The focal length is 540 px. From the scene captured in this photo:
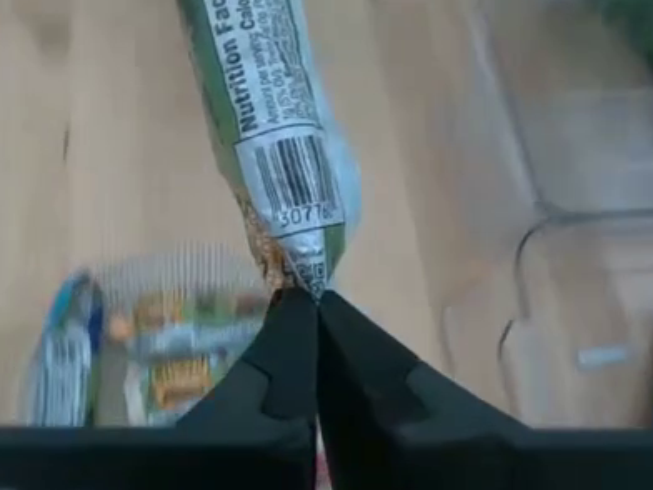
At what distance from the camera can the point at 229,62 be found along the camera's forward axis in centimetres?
10.6

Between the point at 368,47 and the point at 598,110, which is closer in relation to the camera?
the point at 368,47

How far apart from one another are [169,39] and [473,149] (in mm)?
243

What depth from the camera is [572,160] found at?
1.464 feet

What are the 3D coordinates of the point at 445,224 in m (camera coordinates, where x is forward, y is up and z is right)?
(0.399, 0.015, 0.083)

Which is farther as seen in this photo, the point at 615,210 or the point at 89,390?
the point at 615,210

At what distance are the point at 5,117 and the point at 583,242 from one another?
0.420 meters

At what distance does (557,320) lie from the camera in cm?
39.9

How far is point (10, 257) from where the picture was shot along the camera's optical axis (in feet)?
1.016

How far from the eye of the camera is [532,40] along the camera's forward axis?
0.475 m

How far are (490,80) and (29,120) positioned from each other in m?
0.351

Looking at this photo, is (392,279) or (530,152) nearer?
(392,279)

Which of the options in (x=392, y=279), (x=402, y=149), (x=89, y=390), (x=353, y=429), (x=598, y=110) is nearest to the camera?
(x=353, y=429)

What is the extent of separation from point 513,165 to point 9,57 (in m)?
0.377

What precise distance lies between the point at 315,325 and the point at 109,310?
24.7cm

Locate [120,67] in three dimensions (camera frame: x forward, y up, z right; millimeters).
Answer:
(367, 127, -147)

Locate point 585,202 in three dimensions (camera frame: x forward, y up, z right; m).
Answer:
(0.437, 0.032, 0.193)

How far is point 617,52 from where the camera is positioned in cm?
49.6

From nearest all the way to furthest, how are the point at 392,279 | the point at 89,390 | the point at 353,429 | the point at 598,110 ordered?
the point at 353,429
the point at 89,390
the point at 392,279
the point at 598,110

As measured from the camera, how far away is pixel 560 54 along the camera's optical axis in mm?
479

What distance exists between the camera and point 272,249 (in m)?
0.108

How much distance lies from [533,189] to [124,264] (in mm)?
303

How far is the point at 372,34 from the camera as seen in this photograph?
1.425 ft
